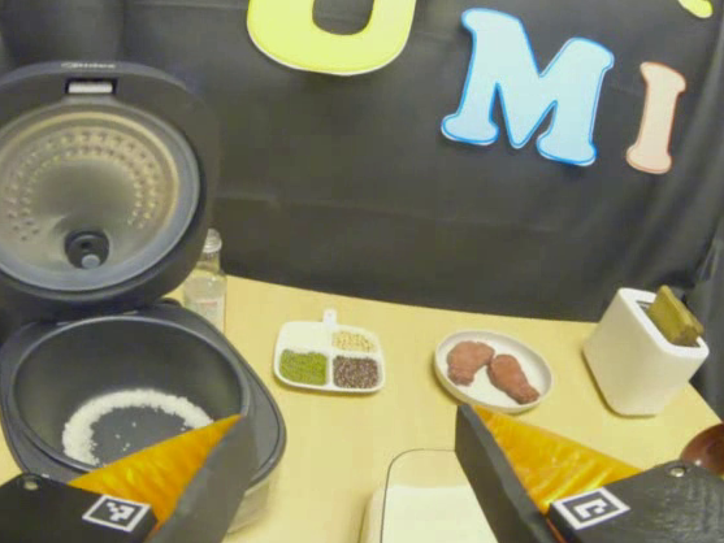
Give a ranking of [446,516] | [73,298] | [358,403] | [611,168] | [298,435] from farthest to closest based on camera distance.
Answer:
[611,168], [358,403], [298,435], [446,516], [73,298]

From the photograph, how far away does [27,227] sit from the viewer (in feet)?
0.918

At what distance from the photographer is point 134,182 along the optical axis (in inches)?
12.47

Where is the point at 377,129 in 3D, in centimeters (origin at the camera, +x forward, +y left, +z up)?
(73.7, -3.0, 30.3)

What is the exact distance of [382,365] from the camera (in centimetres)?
66.3

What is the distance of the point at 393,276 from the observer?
906mm

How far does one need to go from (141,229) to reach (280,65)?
0.485 m

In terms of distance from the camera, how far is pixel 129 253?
0.363 metres

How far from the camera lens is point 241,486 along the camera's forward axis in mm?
128

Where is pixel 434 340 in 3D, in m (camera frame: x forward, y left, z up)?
(0.769, -0.137, -0.152)

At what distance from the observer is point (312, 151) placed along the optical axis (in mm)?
743

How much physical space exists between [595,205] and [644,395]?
20.79 inches

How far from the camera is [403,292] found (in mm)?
934

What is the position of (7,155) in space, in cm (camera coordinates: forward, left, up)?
(21.6, 27.0, 8.7)

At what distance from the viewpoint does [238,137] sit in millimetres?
708

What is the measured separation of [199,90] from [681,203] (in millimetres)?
1224

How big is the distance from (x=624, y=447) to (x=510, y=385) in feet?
0.840

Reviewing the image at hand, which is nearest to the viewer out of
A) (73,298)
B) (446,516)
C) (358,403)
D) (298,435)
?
(73,298)

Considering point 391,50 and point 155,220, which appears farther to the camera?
point 391,50

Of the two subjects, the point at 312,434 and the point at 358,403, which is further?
the point at 358,403

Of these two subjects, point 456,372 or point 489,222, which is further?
point 489,222

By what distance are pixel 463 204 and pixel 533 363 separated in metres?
0.393

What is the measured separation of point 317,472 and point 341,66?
0.738 metres
